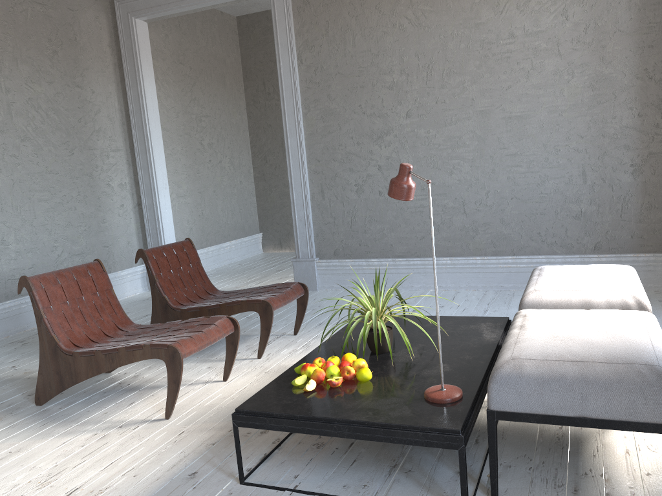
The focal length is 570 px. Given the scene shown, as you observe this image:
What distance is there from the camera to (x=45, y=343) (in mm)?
2984

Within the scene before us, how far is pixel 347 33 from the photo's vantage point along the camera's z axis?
494 cm

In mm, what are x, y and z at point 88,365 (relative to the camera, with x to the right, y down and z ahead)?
(-1349, 597, 2896)

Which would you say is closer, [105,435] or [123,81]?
[105,435]

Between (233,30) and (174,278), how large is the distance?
16.6 ft

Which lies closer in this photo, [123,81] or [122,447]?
[122,447]

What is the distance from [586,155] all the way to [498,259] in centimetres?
105

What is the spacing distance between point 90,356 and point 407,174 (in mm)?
1933

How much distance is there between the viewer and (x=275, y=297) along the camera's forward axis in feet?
11.8

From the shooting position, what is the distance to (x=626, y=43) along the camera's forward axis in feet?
13.7

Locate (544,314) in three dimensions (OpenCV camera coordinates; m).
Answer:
(0.77, 0.27, 2.32)

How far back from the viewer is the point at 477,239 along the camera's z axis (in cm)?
482

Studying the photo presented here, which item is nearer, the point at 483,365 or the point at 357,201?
the point at 483,365

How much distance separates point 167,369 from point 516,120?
326 cm

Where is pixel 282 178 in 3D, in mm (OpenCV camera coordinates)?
(-1022, -974, 8025)

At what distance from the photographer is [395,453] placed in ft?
7.39

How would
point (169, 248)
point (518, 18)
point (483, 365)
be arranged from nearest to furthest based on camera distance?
point (483, 365) < point (169, 248) < point (518, 18)

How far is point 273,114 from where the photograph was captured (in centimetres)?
792

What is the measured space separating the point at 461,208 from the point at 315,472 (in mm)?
3094

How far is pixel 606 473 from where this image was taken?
2.00 metres

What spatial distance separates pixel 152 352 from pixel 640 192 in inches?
142

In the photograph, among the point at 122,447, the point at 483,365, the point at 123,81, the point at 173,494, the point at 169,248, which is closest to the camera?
the point at 173,494

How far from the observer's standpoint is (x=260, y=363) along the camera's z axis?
3.45m
